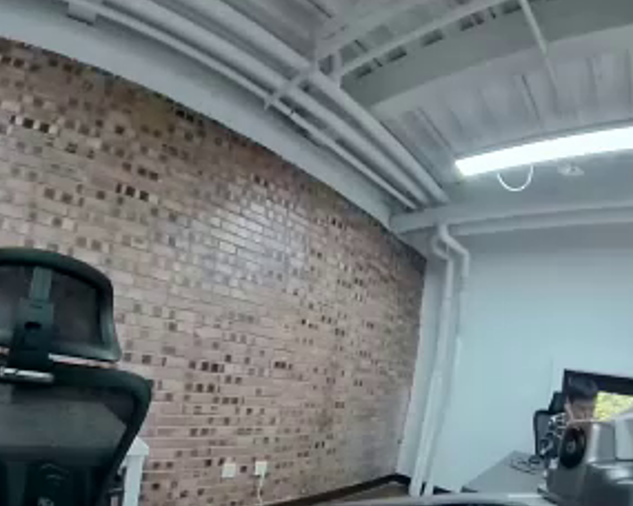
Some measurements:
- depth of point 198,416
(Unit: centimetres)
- About 153.5 cm.
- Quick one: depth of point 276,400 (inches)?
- About 77.6 in.
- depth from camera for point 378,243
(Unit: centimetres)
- About 311.7 cm.
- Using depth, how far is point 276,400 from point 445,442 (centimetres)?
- About 188.9 cm.
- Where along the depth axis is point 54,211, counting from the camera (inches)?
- About 46.3 in.
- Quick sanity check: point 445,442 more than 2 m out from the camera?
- Yes.
